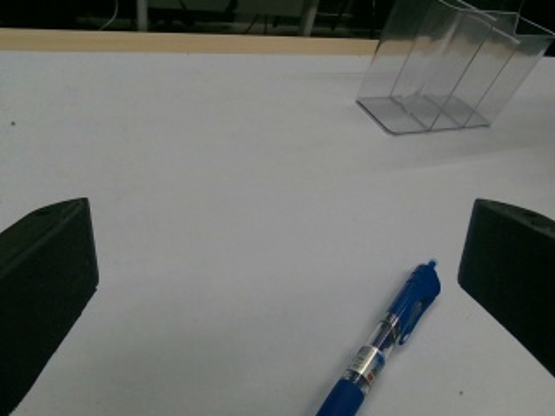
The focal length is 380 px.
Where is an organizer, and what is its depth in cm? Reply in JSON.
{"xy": [460, 49], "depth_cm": 27.6}
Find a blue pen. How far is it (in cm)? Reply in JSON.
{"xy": [420, 290], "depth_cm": 19.2}
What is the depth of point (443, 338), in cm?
18.5
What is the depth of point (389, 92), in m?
0.319
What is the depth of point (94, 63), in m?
0.314
